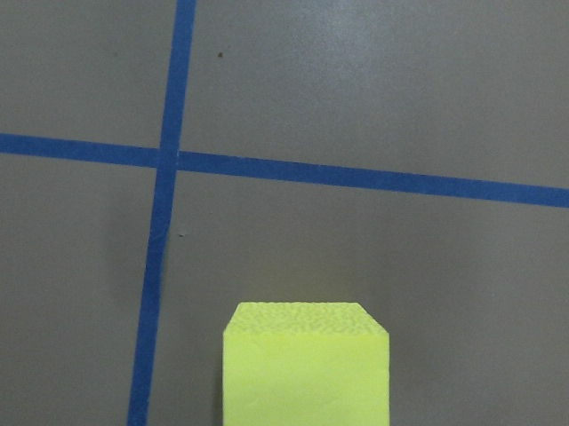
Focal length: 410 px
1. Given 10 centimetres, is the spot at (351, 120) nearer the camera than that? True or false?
false
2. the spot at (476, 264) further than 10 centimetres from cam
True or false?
true
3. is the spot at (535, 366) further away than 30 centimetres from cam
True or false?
false
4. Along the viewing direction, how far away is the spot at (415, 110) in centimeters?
It's about 21.4 centimetres away.
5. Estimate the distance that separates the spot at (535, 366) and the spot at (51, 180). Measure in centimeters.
roughly 26.7 centimetres
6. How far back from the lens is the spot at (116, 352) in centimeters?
Close to 20.7 centimetres.
